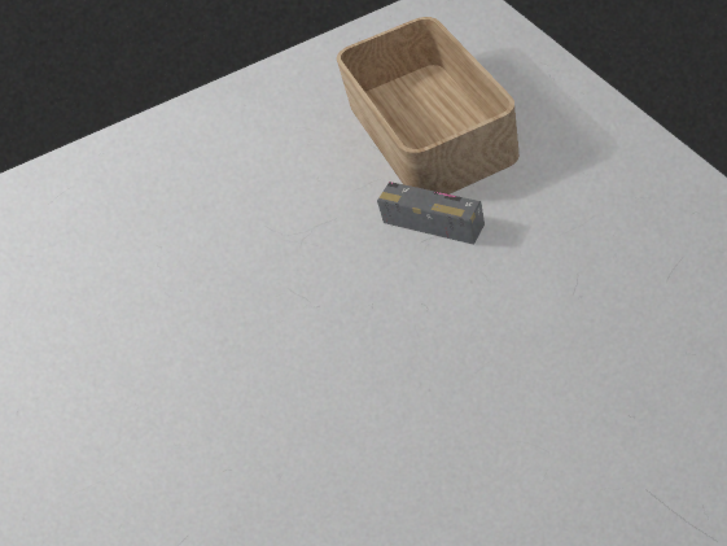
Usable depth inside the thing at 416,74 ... 49 mm
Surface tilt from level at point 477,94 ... 89°
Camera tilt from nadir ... 42°
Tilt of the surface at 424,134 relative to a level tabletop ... 0°
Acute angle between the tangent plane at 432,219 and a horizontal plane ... 89°
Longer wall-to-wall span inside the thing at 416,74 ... 157 mm
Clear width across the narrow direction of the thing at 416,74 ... 91 mm
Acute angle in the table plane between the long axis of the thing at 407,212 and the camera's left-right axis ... 28°
